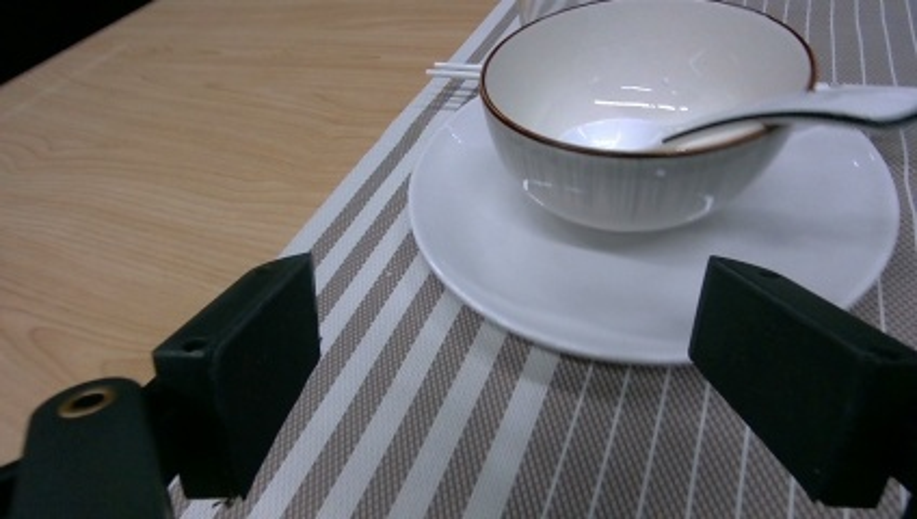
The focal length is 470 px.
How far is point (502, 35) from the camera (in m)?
0.37
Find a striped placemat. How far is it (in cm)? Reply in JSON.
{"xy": [453, 422], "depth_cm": 16.9}
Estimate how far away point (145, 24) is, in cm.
54.7
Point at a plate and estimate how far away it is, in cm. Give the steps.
Pixel: (591, 290)
Opposite edges: (411, 220), (887, 257)
Span in pixels = sqrt((887 - 411)**2 + (257 - 220)**2) = 477 px
Actual span ~ 18.1 cm
Distance from the camera = focal length * actual span / span in pixels = 470 * 18.1 / 477 = 17.8 cm
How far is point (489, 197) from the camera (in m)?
0.24
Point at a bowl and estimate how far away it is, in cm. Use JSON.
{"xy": [619, 63], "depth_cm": 22.0}
